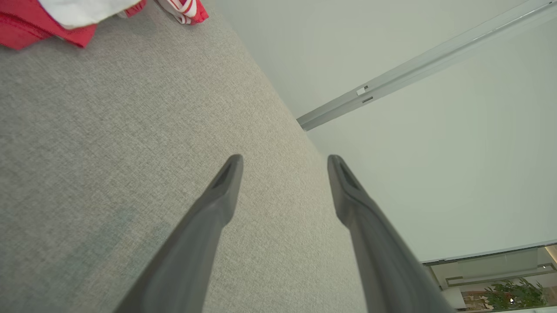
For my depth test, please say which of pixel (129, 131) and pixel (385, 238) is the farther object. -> Pixel (129, 131)
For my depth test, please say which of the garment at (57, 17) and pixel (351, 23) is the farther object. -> Pixel (351, 23)
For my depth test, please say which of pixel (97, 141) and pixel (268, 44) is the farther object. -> Pixel (268, 44)
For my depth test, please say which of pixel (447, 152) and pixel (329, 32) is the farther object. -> Pixel (447, 152)
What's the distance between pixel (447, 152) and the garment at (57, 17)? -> 88.2 cm
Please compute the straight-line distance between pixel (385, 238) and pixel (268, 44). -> 62.3 cm
